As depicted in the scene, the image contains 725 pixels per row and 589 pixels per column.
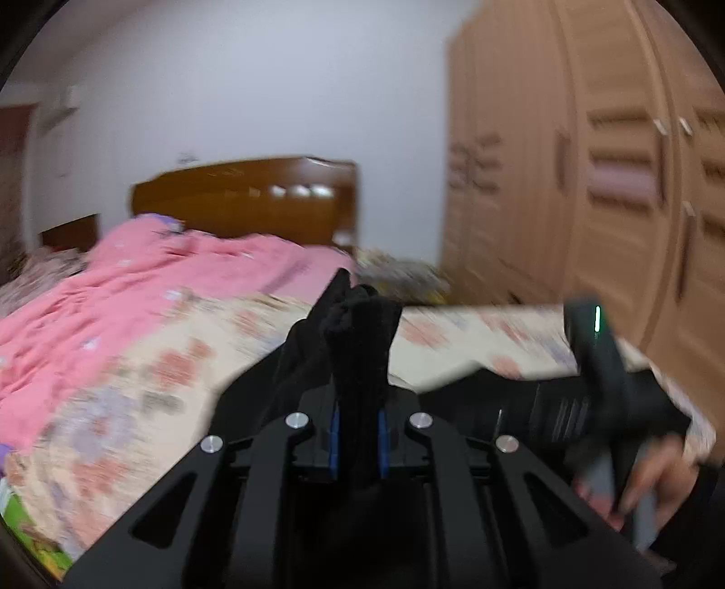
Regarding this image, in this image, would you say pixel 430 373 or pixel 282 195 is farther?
pixel 282 195

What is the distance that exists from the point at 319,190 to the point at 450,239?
36.01 inches

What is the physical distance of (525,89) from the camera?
75.6cm

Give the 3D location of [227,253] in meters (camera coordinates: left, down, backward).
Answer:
(0.714, -0.232, -1.350)

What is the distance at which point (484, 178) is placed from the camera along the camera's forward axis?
1.251 metres

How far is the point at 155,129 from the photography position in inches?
58.63

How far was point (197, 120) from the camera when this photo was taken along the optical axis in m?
1.520

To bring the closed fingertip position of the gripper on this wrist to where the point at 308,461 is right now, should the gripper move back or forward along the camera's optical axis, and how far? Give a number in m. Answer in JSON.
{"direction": "back", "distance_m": 0.063}

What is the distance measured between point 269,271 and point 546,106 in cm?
129.2

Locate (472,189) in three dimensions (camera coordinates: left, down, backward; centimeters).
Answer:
(-61.7, -60.6, -139.2)

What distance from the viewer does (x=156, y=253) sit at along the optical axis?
3.396 feet

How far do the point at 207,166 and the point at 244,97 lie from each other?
58.2 cm

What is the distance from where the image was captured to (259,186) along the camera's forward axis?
164.5cm

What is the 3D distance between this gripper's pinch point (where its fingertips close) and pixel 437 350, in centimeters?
36.7

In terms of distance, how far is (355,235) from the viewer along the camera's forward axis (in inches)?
72.59

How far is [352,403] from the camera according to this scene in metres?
0.086

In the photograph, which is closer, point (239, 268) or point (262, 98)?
point (239, 268)

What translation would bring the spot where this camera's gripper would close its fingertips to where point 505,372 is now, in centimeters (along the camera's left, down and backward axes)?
(-23.6, 8.8, -27.3)

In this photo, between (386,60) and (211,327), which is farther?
(386,60)

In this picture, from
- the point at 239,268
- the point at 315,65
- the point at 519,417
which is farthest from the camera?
the point at 315,65

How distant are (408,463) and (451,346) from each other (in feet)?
1.440

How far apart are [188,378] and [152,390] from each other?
6.4 cm

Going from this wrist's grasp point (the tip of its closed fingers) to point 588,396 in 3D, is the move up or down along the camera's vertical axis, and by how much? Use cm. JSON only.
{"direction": "down", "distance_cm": 3.1}

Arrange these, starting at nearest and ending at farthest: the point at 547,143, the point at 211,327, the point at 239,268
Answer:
the point at 211,327
the point at 547,143
the point at 239,268

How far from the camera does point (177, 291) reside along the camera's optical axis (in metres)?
0.698

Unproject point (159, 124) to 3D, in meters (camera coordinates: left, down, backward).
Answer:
(1.641, -1.400, -1.479)

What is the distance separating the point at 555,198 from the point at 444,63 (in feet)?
5.146
